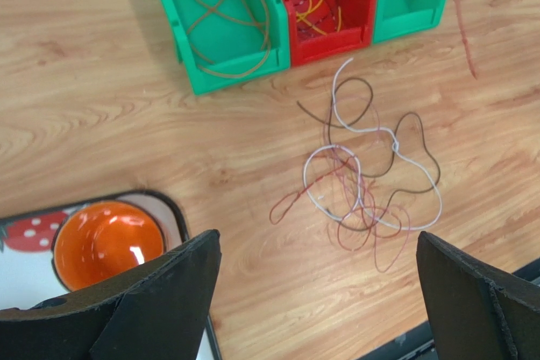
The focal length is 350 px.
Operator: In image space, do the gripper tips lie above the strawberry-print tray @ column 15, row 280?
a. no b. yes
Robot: b.
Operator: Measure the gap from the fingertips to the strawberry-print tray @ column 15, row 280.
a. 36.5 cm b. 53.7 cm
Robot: a.
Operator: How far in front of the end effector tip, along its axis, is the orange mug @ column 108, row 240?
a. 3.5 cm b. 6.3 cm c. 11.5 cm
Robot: c.
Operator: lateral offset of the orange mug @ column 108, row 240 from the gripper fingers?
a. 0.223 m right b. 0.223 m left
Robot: b.
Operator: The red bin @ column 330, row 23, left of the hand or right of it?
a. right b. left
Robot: a.
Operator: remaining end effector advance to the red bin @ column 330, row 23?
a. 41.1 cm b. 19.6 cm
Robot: a.
